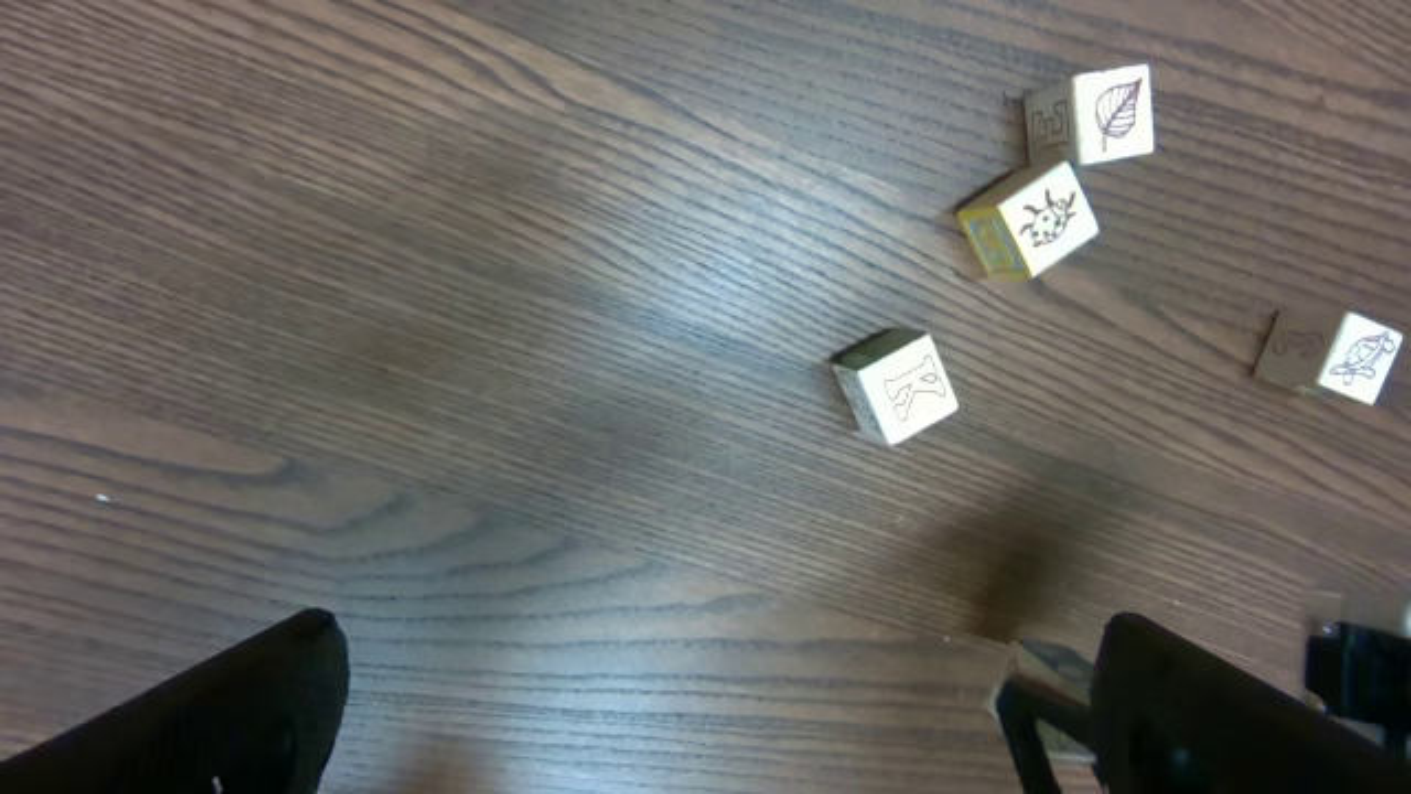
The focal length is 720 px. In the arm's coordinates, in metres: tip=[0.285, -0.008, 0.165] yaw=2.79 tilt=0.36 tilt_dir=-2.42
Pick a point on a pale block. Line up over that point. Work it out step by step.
Pale block: pixel (1030, 221)
Where the gripper would land: (621, 424)
Error right in the image ≈ 0.140 m
Error up in the image ≈ 0.075 m
Image right, in the arm's axes = (cos(yaw), sin(yaw)) = (cos(2.79), sin(2.79)) = (-0.939, 0.344)
Image up, in the arm's axes = (-sin(yaw), cos(yaw)) = (-0.344, -0.939)
Move = error right × image right + error up × image up = 0.140 × (-0.939, 0.344) + 0.075 × (-0.344, -0.939) = (-0.157, -0.022) m
New position = tip + move = (0.285, -0.008) + (-0.157, -0.022) = (0.128, -0.030) m
Length of the move = √((-0.157)² + (-0.022)²) = 0.159 m
Lined up before the move (within 0.02 m)? 0.159 ≥ 0.02, so no
